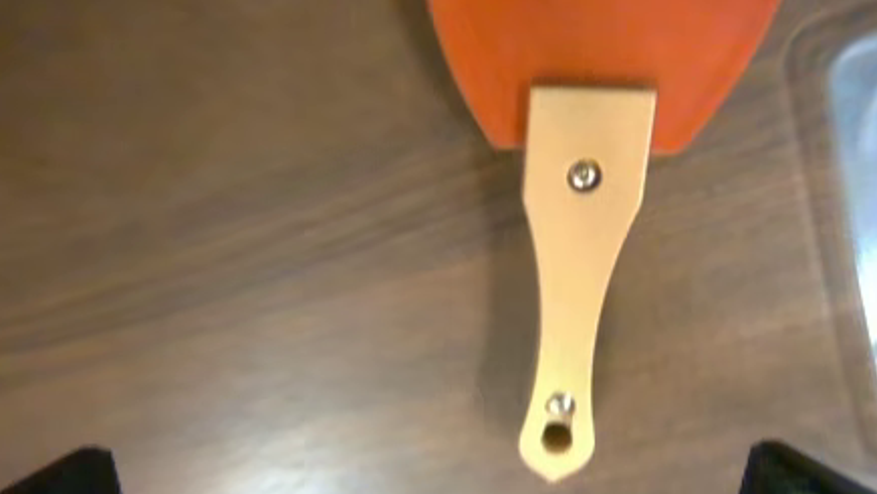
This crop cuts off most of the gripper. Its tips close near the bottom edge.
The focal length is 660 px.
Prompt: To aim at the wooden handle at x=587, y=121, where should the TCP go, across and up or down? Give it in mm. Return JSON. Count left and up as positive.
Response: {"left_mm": -42, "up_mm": 24}

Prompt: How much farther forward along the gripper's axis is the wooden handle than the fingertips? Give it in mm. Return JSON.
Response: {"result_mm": 106}

